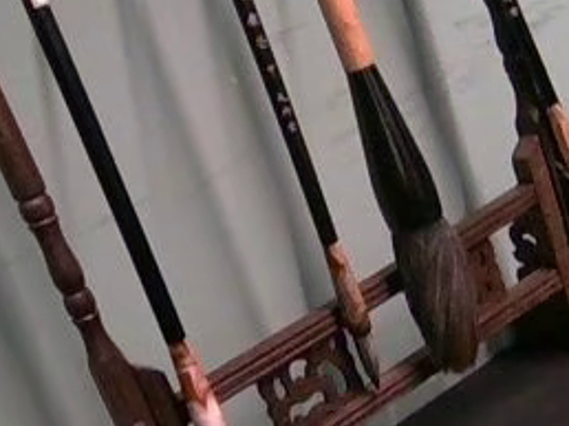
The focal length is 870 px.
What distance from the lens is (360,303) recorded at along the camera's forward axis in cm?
34.7

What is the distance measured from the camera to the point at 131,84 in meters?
0.378

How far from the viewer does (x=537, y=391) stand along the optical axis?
41.4 centimetres

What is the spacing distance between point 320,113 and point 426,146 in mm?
62

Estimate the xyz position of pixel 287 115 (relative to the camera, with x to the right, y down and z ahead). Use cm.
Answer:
(0.0, -3.7, 33.7)

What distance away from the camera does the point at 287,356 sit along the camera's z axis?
1.107ft

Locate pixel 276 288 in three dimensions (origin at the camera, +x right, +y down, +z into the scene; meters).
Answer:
(-0.005, 0.036, 0.424)

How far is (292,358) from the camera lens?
13.35 inches

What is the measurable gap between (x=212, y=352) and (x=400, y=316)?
0.089 metres

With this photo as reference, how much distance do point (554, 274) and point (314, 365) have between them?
11.3 cm

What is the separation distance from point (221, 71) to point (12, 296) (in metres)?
0.138

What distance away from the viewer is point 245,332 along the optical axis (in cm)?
41.9

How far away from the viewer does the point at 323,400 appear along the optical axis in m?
0.350

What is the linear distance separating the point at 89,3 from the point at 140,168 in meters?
0.075

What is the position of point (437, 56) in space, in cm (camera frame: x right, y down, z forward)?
(7.3, -7.7, 44.2)

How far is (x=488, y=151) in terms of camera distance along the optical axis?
1.536 ft

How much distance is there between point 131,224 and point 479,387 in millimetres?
197

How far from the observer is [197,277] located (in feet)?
1.331
